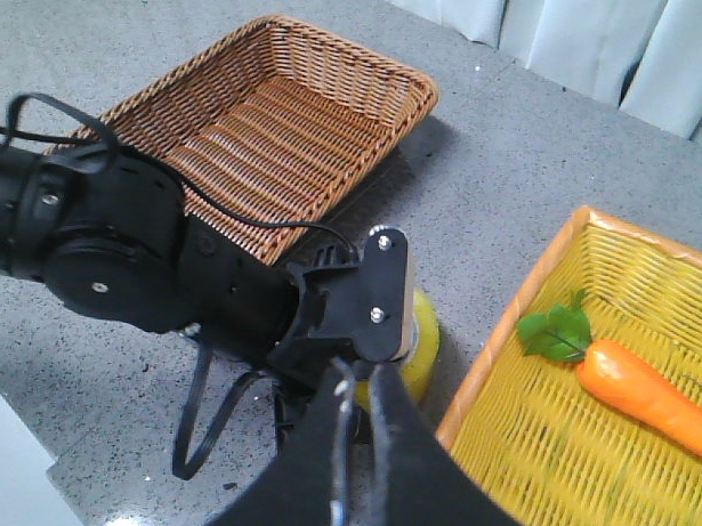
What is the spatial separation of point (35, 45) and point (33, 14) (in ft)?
0.258

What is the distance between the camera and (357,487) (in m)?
0.098

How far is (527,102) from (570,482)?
411mm

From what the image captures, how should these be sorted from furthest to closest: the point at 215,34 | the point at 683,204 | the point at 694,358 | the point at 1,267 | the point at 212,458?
1. the point at 215,34
2. the point at 683,204
3. the point at 694,358
4. the point at 212,458
5. the point at 1,267

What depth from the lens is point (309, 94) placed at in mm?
619

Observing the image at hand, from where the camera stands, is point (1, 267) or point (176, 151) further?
point (176, 151)

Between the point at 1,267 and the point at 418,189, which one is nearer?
the point at 1,267

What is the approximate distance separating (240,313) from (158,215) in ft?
0.208

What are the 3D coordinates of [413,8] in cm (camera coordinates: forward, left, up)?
(72.8, -8.2, 33.2)

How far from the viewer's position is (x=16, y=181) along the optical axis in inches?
8.95

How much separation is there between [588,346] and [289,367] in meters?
0.230

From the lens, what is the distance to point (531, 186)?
551 mm

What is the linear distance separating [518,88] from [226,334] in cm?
49.8

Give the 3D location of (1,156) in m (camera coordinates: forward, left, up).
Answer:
(0.231, 0.143, 0.044)

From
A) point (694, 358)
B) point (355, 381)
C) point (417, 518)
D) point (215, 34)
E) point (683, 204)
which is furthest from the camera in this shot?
point (215, 34)

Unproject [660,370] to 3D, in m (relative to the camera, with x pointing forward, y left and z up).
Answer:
(0.424, -0.233, -0.081)

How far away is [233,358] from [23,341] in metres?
0.259

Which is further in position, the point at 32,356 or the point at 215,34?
the point at 215,34

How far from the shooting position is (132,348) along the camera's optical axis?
45.6 cm

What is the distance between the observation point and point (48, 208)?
0.744 feet

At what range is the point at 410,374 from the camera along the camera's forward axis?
1.253 feet

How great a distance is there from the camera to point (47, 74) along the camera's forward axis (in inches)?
26.39

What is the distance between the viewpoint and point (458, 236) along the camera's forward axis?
51.7 cm
